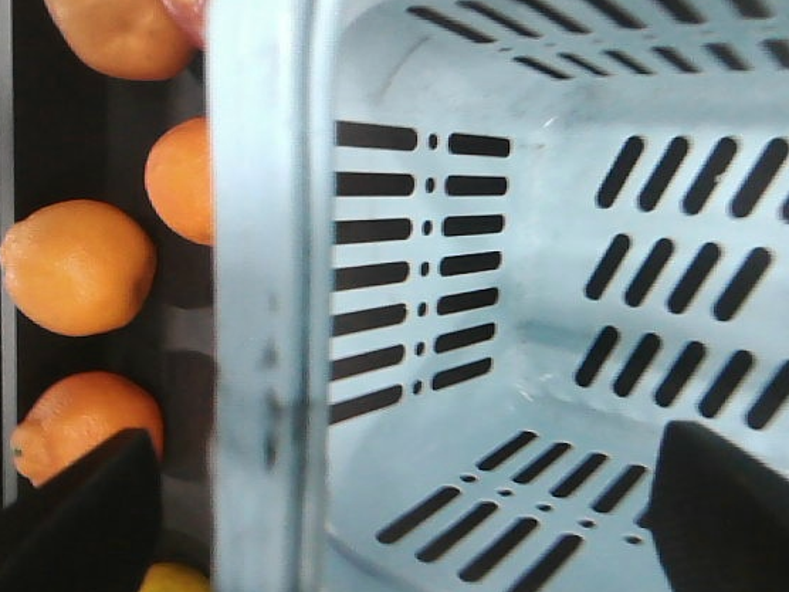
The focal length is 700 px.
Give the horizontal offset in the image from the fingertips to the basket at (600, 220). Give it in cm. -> From here, 8.5cm right.
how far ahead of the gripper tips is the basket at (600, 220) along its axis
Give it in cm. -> 19.0cm along the approach axis.
